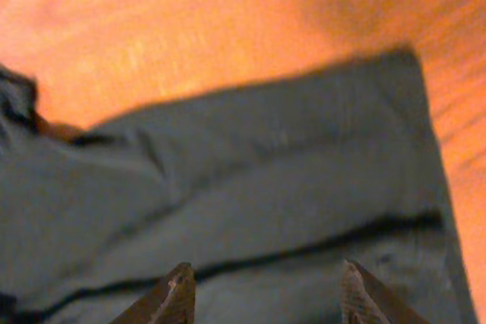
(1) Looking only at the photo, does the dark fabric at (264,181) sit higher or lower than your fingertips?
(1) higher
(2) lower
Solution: (1) higher
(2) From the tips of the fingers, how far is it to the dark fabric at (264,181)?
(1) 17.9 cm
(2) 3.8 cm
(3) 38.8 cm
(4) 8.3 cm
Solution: (1) 17.9 cm
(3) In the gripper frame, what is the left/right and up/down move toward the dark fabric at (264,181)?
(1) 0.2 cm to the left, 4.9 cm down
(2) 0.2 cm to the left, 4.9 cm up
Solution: (1) 0.2 cm to the left, 4.9 cm down
